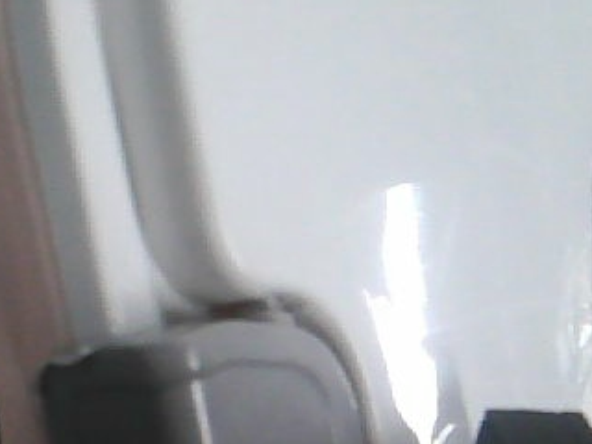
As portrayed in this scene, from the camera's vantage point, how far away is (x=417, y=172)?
12.5 cm

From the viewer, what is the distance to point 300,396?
102mm

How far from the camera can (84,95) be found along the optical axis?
94mm

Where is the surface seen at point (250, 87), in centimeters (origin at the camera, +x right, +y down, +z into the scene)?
(-0.5, -1.5, 10.3)

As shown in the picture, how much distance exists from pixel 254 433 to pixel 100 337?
19 millimetres

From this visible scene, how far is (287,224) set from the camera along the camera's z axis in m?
0.105

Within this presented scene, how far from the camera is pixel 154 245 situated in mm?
97

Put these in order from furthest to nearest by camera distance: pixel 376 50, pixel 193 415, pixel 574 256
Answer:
pixel 574 256
pixel 376 50
pixel 193 415

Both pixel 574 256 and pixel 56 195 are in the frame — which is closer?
pixel 56 195

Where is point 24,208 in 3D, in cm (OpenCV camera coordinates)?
(-2.9, -0.2, 9.8)

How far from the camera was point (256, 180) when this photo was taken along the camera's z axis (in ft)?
0.333

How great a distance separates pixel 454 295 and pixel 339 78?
3.6 centimetres

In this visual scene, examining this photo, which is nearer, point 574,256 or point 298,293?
point 298,293

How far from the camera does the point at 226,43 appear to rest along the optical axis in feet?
0.329

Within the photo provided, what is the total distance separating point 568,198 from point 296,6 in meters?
0.069

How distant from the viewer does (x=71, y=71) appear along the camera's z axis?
93mm

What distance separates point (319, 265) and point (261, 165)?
0.014 m

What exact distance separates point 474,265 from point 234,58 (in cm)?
5.3

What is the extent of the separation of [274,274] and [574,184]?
7.6 cm

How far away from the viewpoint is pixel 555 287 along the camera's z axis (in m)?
0.153

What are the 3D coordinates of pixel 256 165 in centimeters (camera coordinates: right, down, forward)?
(-0.4, -0.6, 10.2)

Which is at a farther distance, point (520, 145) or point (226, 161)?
point (520, 145)

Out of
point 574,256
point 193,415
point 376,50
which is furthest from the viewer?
point 574,256
